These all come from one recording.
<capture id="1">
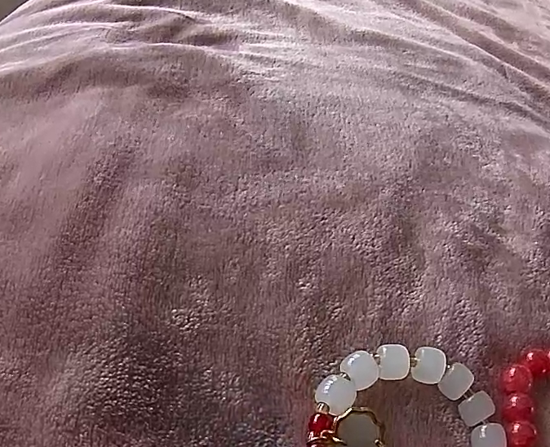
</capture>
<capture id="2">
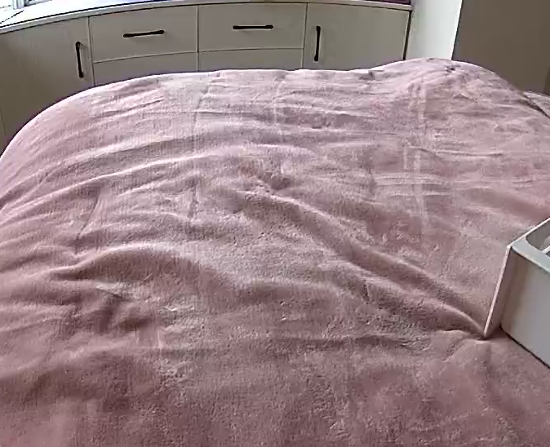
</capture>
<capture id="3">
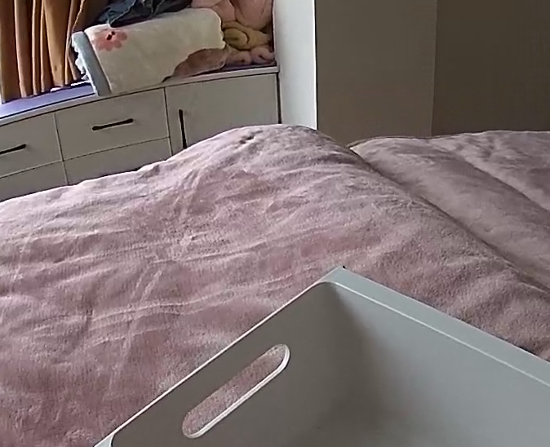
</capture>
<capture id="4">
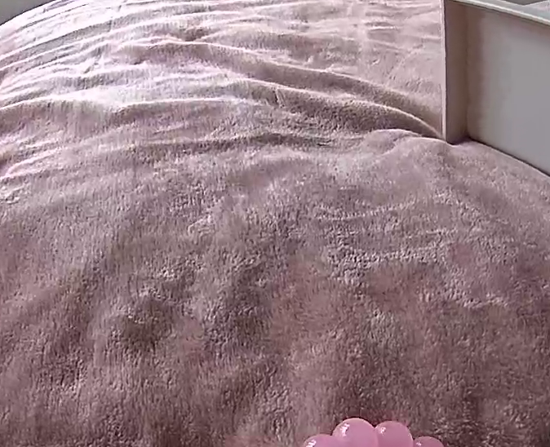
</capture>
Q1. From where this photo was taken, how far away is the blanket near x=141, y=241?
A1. 214 millimeters

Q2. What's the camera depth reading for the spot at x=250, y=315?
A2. 180 millimeters

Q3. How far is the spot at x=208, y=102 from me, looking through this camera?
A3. 321 millimeters

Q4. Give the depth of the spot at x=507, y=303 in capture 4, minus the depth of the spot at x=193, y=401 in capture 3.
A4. -76 millimeters

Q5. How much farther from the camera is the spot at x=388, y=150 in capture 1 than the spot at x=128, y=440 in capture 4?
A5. 66 millimeters

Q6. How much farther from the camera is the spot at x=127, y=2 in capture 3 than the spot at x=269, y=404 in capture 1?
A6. 1370 millimeters

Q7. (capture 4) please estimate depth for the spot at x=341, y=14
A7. 503 millimeters

